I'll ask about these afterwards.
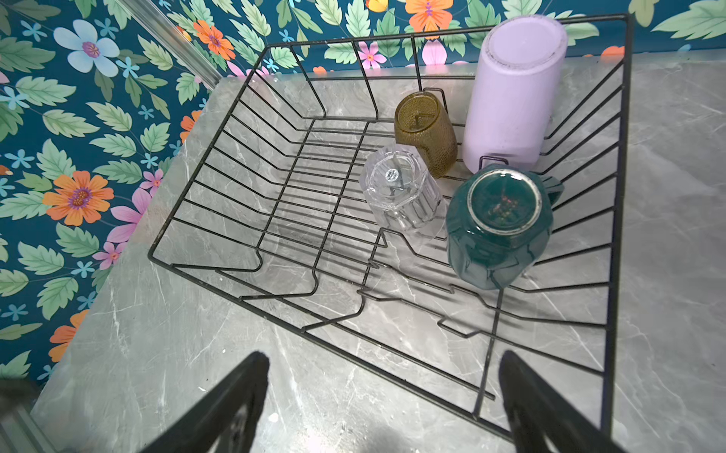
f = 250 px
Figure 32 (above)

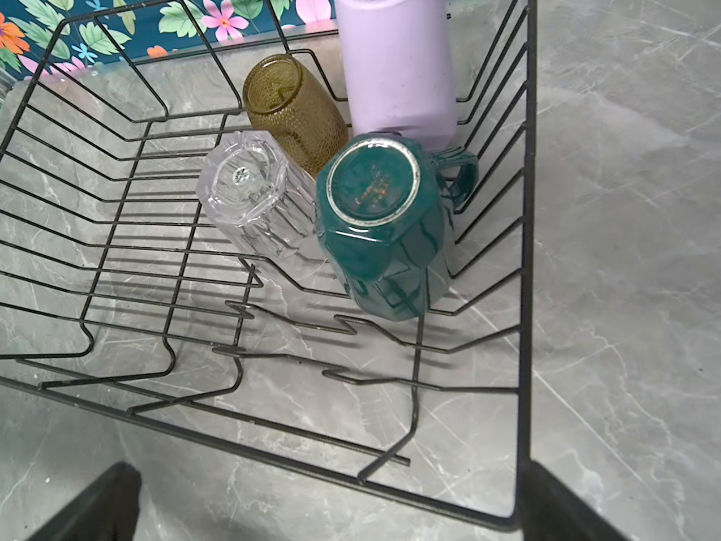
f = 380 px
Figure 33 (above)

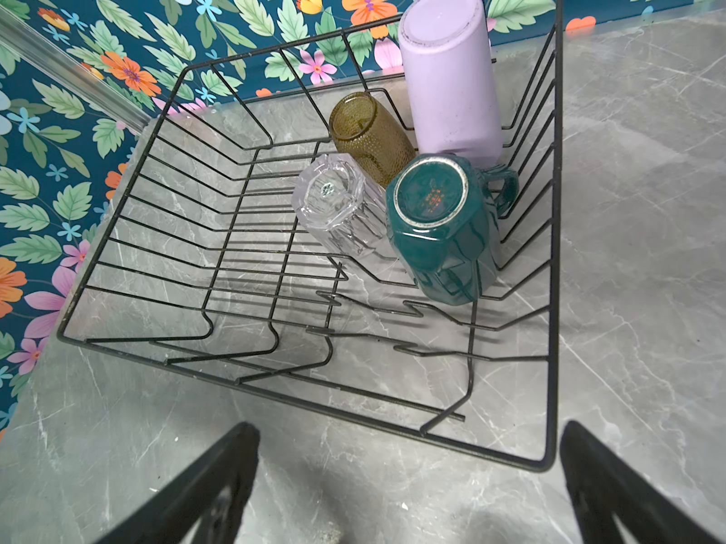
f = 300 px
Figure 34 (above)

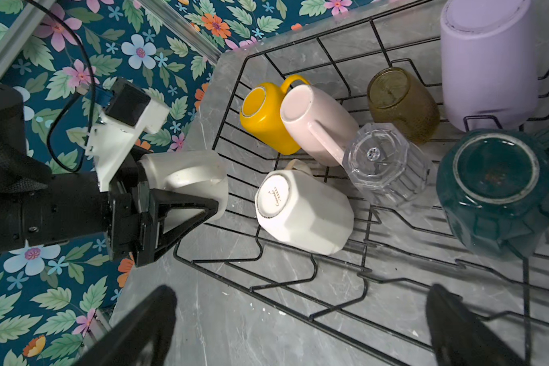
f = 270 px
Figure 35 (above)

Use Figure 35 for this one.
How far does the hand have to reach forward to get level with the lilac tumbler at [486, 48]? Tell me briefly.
Around 0.156 metres to go.
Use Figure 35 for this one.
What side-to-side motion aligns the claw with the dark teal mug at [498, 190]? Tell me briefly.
Probably 0.130 metres right.
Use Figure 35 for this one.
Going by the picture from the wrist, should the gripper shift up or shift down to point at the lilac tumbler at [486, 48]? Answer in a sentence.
Go up.
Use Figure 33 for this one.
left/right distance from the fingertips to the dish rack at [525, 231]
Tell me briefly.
Roughly 0.099 metres right for the dish rack at [525, 231].
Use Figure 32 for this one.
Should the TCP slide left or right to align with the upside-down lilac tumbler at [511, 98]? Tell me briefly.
Right.
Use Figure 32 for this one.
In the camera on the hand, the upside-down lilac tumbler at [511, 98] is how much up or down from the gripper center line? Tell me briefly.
Around 0.077 metres up, I think.
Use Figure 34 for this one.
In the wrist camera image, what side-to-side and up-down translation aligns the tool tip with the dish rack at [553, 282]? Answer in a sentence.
That's 0.085 metres right and 0.001 metres up.
